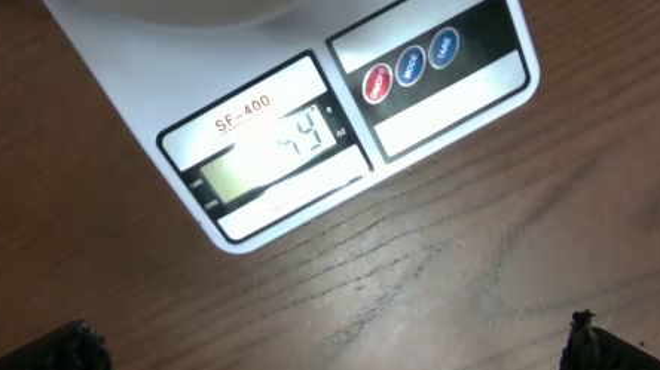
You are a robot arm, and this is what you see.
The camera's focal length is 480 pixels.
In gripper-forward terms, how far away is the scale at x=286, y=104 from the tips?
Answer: Approximately 10.6 cm
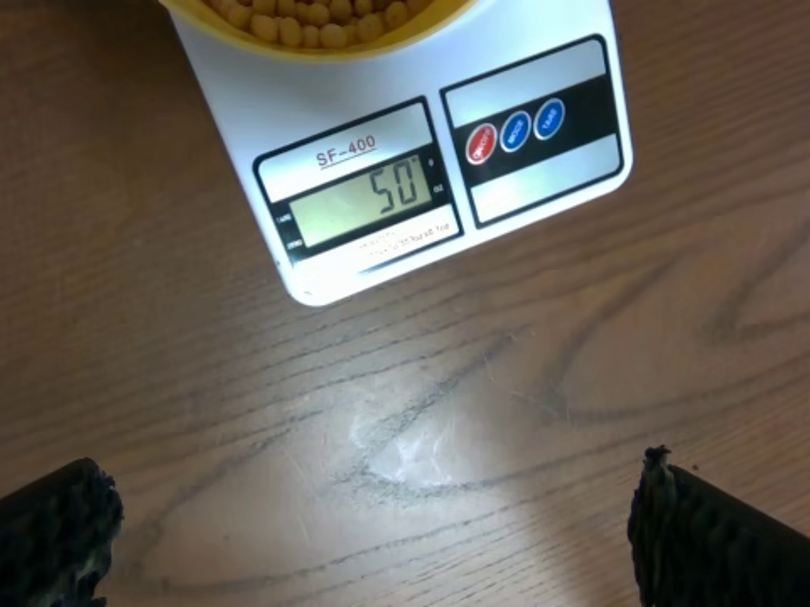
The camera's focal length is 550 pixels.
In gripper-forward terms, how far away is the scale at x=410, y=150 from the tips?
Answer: Approximately 13.8 cm
